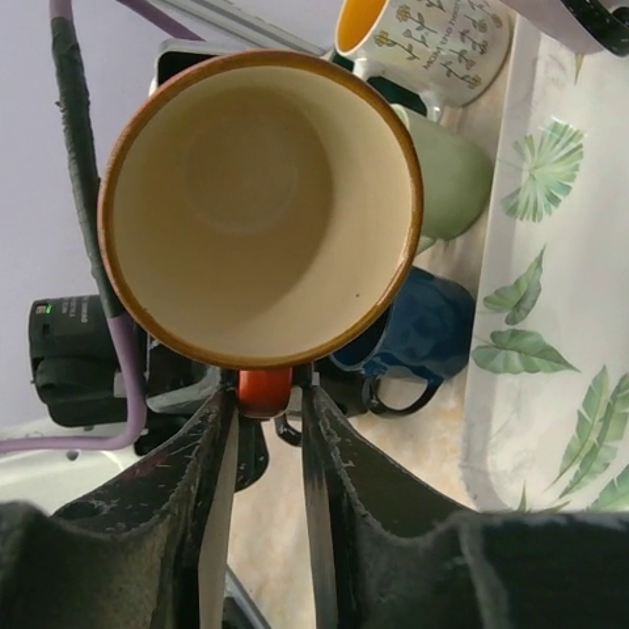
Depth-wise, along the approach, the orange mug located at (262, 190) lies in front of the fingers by 3.1 cm.
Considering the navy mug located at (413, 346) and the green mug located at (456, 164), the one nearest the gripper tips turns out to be the navy mug.
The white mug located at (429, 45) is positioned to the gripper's right.
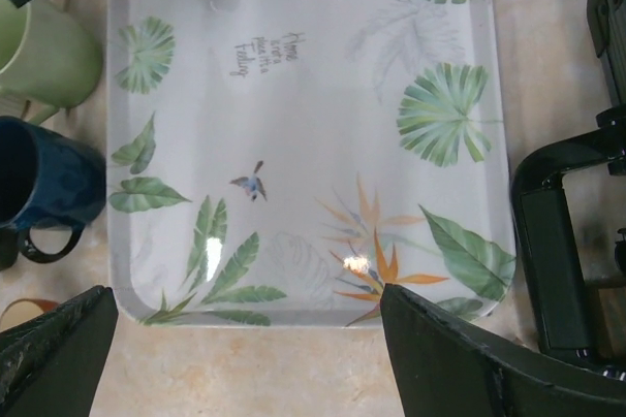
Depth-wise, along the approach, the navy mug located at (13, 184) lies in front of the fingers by 20.3 cm.
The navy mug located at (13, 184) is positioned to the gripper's left.
